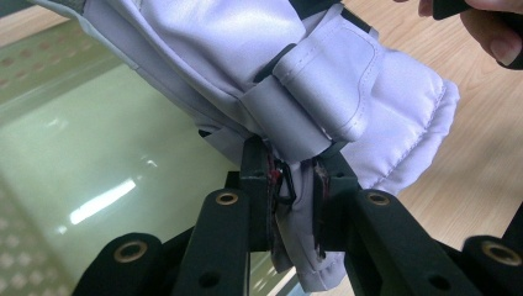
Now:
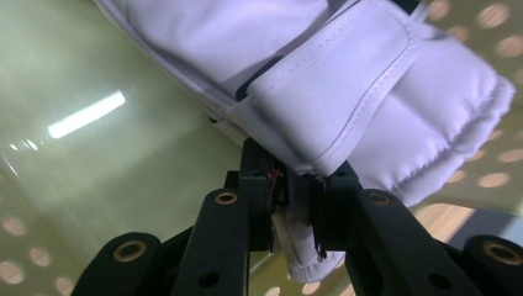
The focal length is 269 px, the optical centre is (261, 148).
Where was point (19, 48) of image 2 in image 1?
[75, 188]
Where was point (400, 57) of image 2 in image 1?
moved
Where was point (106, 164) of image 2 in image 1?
hidden
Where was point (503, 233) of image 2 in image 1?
hidden
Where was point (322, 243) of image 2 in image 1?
on the gripper
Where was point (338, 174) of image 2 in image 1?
on the gripper
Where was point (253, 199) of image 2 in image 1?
on the gripper
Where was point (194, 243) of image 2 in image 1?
on the gripper
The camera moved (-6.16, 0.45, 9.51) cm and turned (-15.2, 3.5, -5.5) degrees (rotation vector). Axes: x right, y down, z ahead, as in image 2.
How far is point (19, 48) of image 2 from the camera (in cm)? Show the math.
Same point in image 1: (75, 188)
Lens distortion: small
With the camera's turn undone = (75, 188) rotated by (15.2, -3.5, 5.5) degrees = (49, 97)
Parallax in y = 97 - 48 = 49 px
Pixels from centre = 97 - 148 = -51 px
Depth = (focal length × move down - pixels from centre × move ahead) / parallax = (269 × 0.45 - (-51) × 9.51) / 49 = (121.05 - (-485.01)) / 49 = 606.06 / 49 = 12.4 cm
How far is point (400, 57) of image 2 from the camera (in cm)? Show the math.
Same point in image 1: it moved, so can't triangulate
Estimated depth ≈ 7.3 cm
